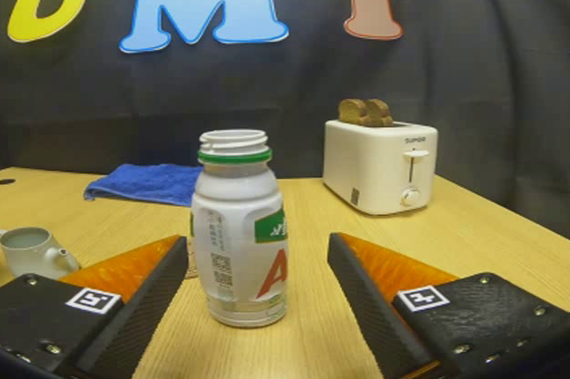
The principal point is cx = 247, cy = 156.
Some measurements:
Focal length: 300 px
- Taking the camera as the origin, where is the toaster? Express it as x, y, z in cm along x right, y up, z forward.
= (18.8, -0.3, 40.6)
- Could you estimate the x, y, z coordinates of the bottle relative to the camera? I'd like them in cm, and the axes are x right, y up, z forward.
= (-0.6, -3.0, 17.5)
